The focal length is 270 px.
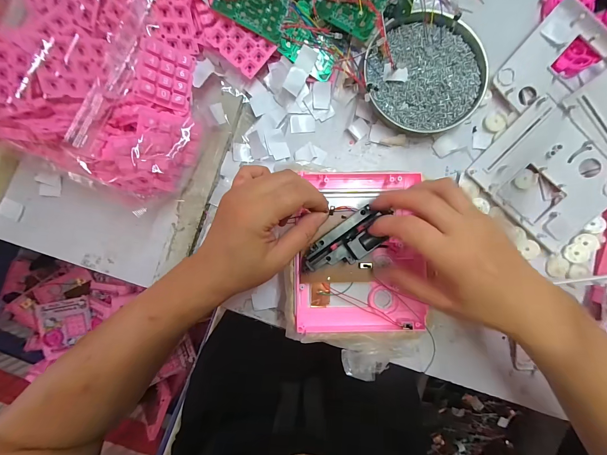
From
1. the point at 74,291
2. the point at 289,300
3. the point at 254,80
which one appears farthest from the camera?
the point at 74,291

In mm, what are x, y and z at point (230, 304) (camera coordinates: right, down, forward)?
(-85, 89, 317)

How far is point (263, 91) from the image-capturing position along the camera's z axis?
1.019ft

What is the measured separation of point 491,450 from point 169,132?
876 mm

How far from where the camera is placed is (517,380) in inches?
12.55

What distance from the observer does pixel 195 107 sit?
293 mm

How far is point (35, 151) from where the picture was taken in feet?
0.851

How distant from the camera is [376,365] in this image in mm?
285

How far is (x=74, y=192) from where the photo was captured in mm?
307

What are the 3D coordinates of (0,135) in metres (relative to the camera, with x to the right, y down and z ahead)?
(-0.278, -0.085, 0.251)

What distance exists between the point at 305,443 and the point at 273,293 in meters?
0.188

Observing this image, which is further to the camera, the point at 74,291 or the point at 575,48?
the point at 74,291

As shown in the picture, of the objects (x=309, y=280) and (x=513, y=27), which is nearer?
(x=309, y=280)

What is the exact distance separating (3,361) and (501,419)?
1296 mm

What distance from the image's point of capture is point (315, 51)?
0.310 meters

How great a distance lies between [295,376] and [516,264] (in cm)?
29.2

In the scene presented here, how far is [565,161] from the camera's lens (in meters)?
0.310

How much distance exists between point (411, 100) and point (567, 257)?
0.259 m

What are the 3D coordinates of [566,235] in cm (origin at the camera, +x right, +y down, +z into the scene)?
(30.9, 0.9, 32.0)

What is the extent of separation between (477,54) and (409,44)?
0.252 feet

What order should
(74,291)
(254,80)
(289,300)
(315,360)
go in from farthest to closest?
(74,291) > (315,360) > (254,80) > (289,300)

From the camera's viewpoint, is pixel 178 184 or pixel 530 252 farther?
pixel 530 252

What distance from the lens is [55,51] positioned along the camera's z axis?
0.794 feet
